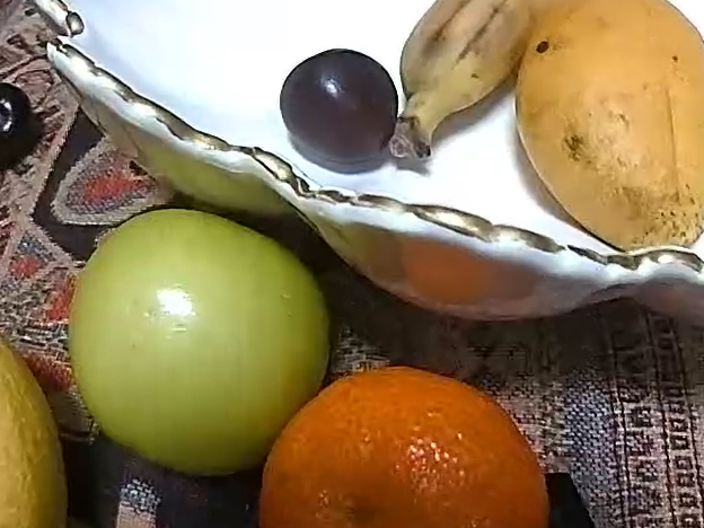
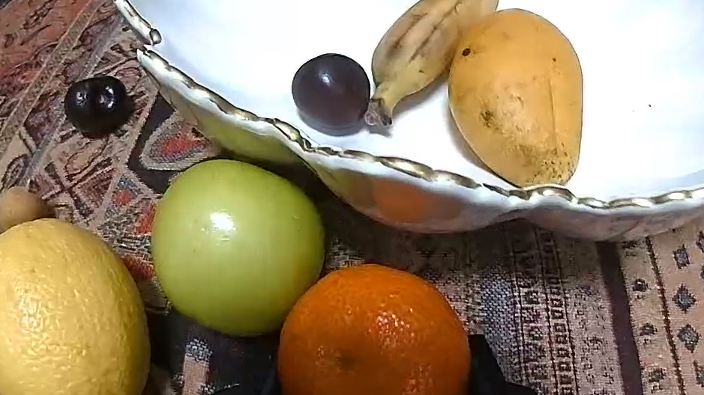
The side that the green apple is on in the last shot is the left.
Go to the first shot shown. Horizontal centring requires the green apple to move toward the right.
